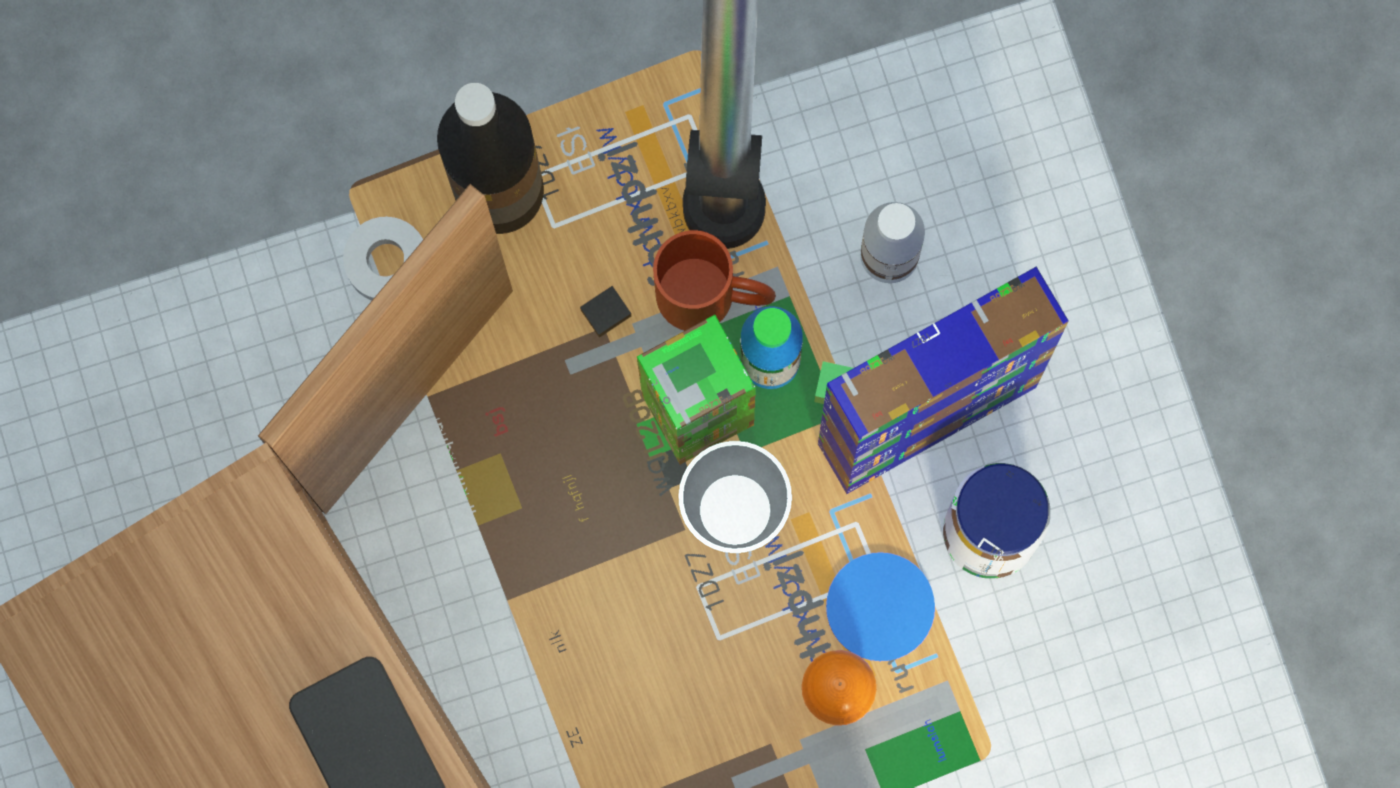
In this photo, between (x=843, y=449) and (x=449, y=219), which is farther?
(x=843, y=449)

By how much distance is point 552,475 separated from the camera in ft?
9.925

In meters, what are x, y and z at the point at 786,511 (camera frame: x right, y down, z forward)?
(0.070, 0.095, 2.937)

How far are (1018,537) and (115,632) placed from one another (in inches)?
28.31

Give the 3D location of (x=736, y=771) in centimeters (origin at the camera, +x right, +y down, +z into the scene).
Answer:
(3.0, 31.1, 298.2)

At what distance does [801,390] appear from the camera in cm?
303.6

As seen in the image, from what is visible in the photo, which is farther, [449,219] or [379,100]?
[379,100]

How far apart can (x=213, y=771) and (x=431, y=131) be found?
1228 mm

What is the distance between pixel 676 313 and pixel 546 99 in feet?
2.602

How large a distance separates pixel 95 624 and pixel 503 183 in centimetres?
50.5

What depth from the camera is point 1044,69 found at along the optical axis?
3.081 metres

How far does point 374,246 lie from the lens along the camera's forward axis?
10.013ft

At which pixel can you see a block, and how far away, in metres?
(605, 311), 3.034 metres

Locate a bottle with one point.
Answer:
(492, 155)

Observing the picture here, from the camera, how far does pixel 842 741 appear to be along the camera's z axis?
2985 millimetres

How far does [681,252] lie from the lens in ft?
9.898

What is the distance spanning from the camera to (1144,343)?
304.0 cm

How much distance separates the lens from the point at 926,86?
3.080 m

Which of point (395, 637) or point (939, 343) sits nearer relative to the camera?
point (939, 343)
